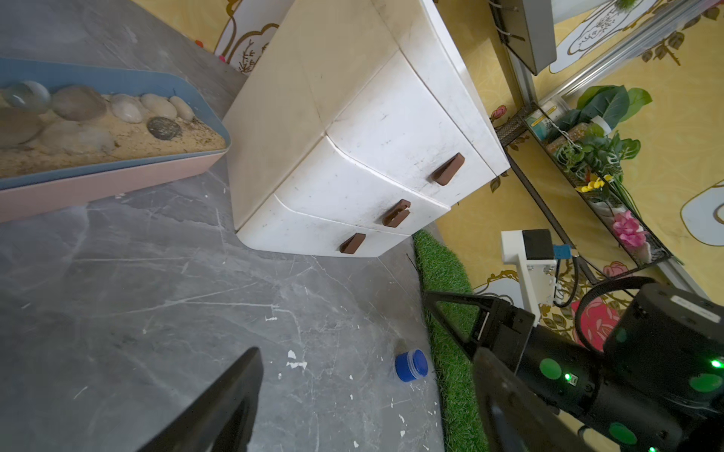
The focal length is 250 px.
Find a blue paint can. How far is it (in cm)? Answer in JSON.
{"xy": [411, 363], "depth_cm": 34.1}
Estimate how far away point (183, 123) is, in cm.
25.7
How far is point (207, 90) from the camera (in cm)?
35.3
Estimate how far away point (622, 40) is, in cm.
64.8
